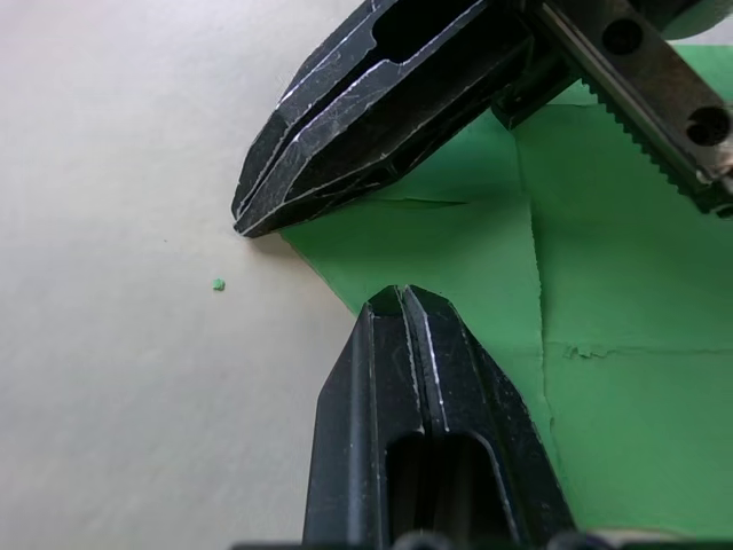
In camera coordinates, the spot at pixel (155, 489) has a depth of 85 millimeters.
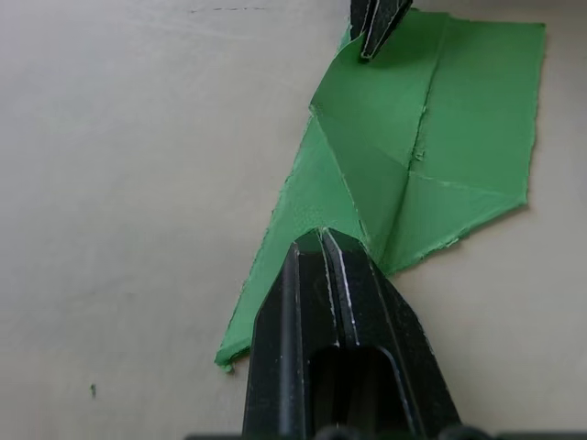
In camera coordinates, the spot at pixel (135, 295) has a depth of 105 millimeters.
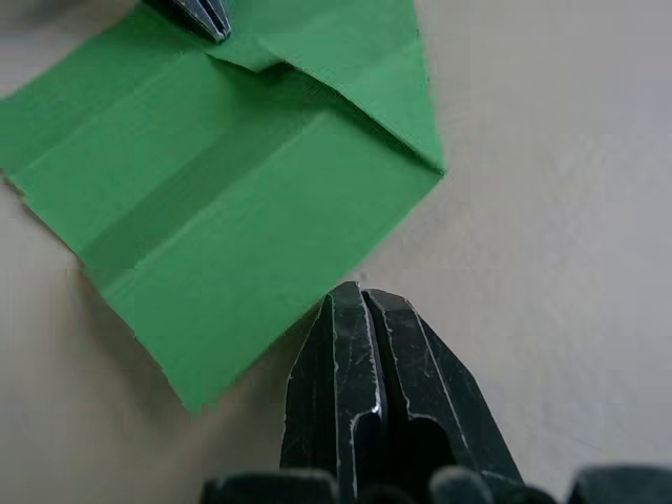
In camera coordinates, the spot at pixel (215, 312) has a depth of 95 millimeters.
